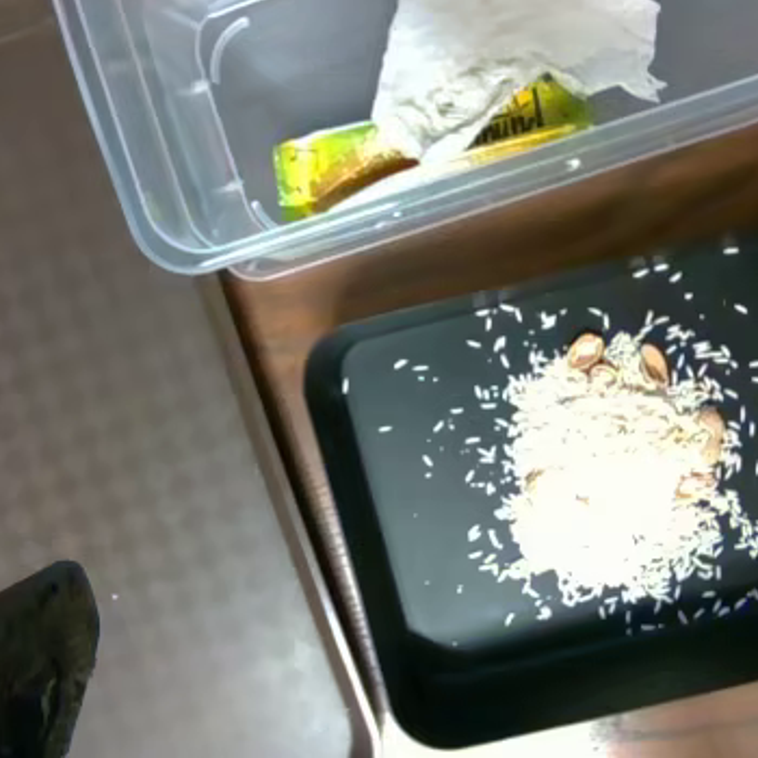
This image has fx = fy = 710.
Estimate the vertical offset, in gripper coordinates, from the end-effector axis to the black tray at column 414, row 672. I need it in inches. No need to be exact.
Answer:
The gripper's vertical error to the black tray at column 414, row 672, expressed in its own frame, is 8in down.
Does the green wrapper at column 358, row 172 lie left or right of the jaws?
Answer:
For the green wrapper at column 358, row 172, it's left.
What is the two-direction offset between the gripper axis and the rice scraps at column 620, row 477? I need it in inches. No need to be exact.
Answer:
Move the gripper 3in to the right and 4in down.
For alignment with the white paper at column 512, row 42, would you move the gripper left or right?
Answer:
Pretty sure it's right.
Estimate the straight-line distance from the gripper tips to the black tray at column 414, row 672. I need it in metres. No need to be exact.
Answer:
approx 0.26m
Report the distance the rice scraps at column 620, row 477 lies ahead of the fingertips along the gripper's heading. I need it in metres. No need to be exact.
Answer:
I'd say 0.20m.
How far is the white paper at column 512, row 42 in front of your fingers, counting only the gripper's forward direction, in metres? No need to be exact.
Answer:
The white paper at column 512, row 42: 0.24m.
